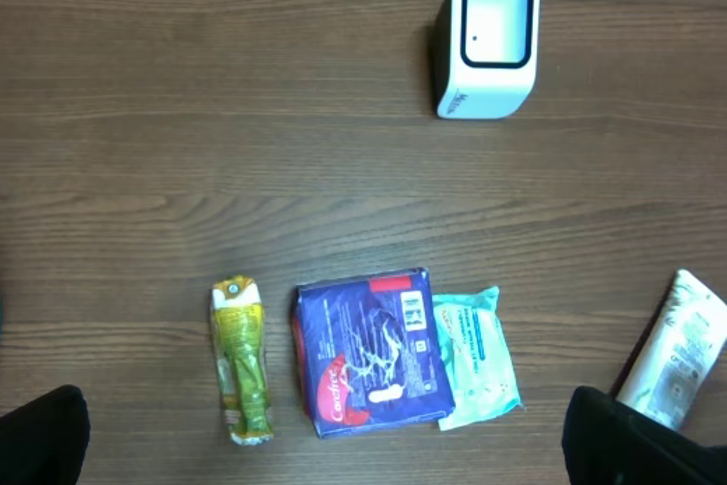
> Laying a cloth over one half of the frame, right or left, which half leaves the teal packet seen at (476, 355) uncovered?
Left
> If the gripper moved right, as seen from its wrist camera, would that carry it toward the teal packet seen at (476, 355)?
Yes
